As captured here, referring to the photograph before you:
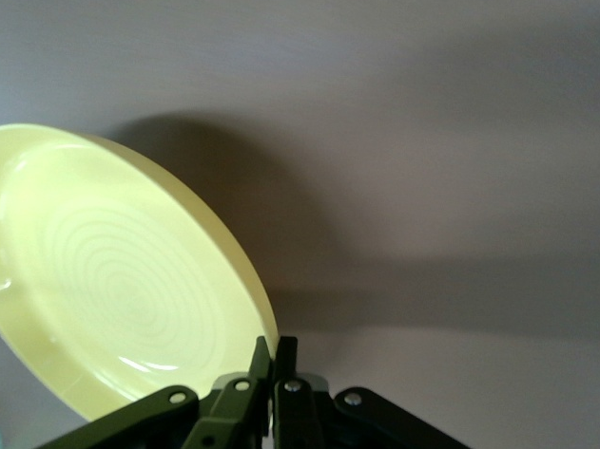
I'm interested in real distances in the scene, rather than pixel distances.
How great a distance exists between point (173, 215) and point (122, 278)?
0.175ft

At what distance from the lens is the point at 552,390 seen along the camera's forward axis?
18.1 cm

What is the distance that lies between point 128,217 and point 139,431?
0.085 meters

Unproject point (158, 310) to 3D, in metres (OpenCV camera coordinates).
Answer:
(-0.068, 0.042, 0.178)

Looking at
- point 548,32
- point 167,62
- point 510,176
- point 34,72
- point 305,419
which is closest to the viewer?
point 305,419

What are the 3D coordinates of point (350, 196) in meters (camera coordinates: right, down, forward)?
(0.023, -0.013, 0.168)

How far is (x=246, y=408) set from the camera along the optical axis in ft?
0.348

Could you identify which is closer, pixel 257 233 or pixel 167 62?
pixel 167 62

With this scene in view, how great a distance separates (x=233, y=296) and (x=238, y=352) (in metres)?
0.034

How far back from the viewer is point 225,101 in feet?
0.545

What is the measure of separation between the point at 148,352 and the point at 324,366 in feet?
0.325

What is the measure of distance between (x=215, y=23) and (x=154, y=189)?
7.5 cm

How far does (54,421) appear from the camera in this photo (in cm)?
35.2

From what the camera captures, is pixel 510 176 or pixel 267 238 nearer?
pixel 510 176

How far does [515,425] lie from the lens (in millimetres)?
196

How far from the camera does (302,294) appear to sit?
0.652ft

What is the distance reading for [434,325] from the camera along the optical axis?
0.603ft

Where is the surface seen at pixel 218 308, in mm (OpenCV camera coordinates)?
(-36, 37, 164)

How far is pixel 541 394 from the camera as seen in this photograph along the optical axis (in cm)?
18.3

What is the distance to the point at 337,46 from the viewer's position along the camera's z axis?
0.144 metres

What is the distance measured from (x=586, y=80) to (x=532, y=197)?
4.5 cm

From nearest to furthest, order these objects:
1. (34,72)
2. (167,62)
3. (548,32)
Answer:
(548,32) → (167,62) → (34,72)

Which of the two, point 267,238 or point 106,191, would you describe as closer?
point 106,191
